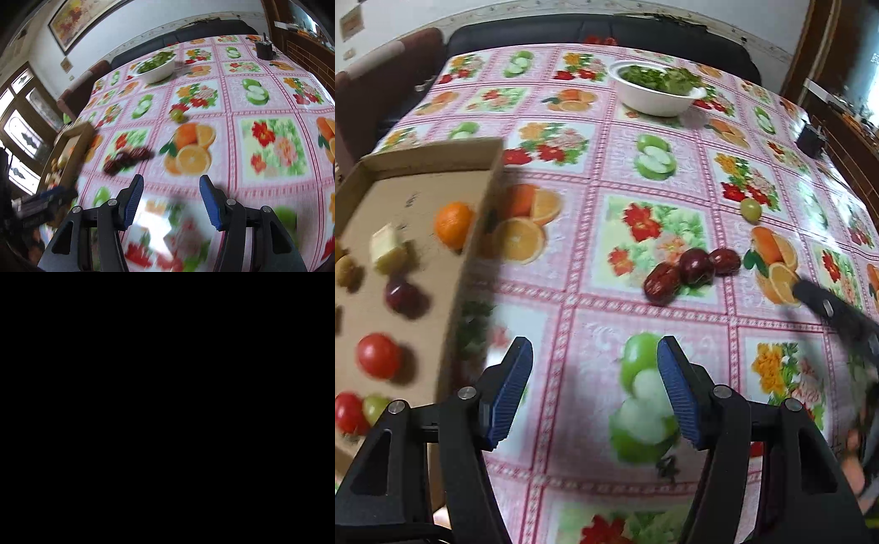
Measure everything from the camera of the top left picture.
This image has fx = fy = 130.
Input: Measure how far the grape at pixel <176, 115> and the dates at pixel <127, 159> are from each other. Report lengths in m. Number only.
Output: 0.103
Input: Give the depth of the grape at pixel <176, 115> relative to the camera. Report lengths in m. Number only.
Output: 0.203
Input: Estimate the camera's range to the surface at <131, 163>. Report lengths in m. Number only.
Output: 0.198
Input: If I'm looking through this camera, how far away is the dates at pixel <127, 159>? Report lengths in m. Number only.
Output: 0.188
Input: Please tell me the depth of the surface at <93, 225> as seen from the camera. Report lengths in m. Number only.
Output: 0.061
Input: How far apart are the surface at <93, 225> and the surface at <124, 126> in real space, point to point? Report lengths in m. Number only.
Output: 0.237
